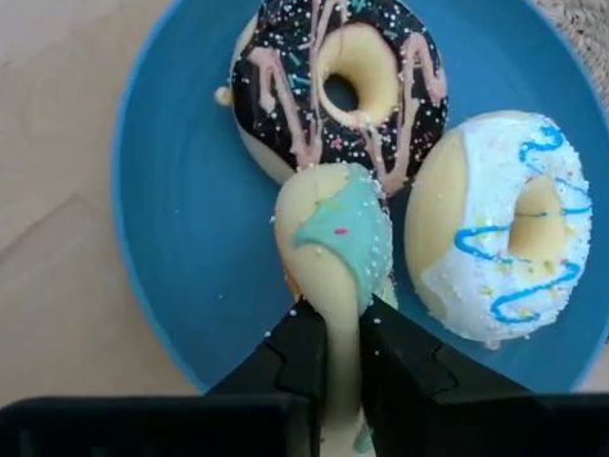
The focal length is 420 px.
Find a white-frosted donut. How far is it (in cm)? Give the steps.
Position in the image: (499, 215)
Edge pixels: (485, 340), (510, 111)
Apparent span = √((510 − 485)² + (340 − 111)²) = 230 px
Actual span ≈ 7.8 cm
Depth = focal length × actual span ÷ apparent span = 420 × 7.8 ÷ 230 = 14.2 cm
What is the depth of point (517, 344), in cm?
16.1
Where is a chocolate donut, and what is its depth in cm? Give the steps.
Position in the image: (315, 37)
Edge pixels: (231, 95), (446, 95)
Apparent span = 446 − 231 = 215 px
Actual span ≈ 7.7 cm
Depth = focal length × actual span ÷ apparent span = 420 × 7.7 ÷ 215 = 15.0 cm
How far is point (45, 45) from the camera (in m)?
0.148
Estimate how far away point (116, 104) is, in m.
0.152
